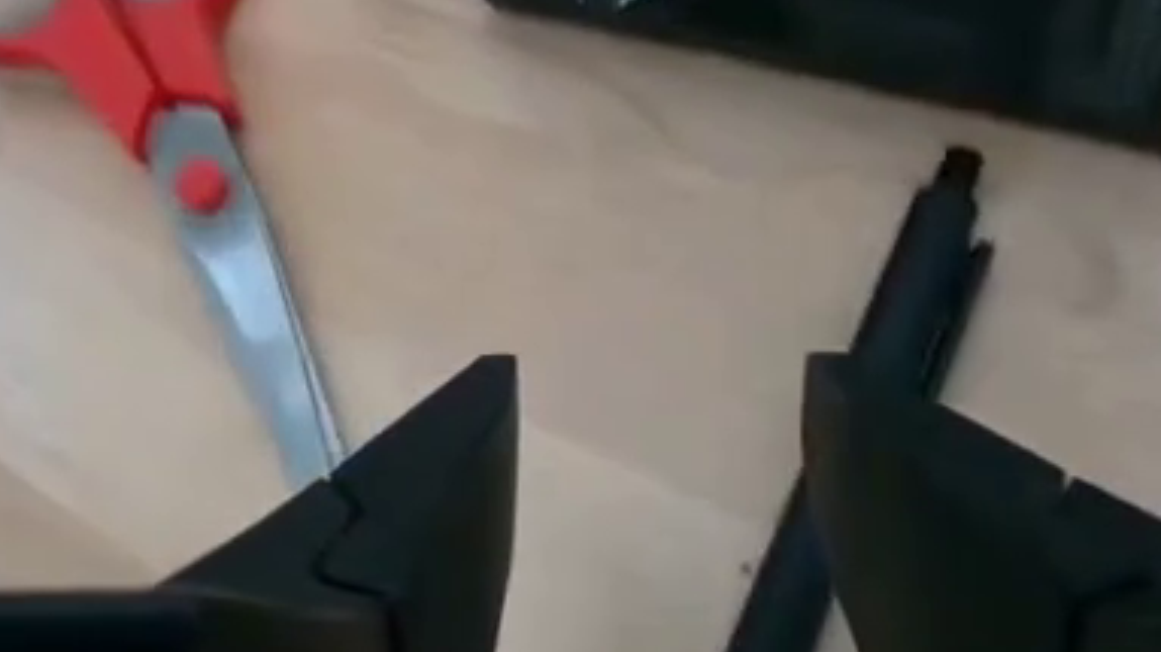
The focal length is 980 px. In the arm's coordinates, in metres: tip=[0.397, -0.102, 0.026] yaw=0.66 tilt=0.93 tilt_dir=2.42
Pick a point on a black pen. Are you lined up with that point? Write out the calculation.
Black pen: at (895, 310)
Where the gripper would land if lowered straight down: (702, 493)
Error right in the image: about 0.031 m
Error up in the image: about 0.023 m
Image right, in the arm's axes = (cos(yaw), sin(yaw)) = (cos(0.66), sin(0.66)) = (0.790, 0.613)
Image up, in the arm's axes = (-sin(yaw), cos(yaw)) = (-0.613, 0.790)
Move = error right * image right + error up * image up = 0.031 * (0.790, 0.613) + 0.023 * (-0.613, 0.790) = (0.010, 0.037) m
Target = tip + move = (0.397, -0.102) + (0.010, 0.037) = (0.407, -0.065) m
Distance to move = sqrt(0.010^2 + 0.037^2) = 0.038 m
Lined up (within 0.02 m)? 0.038 >= 0.02, so no
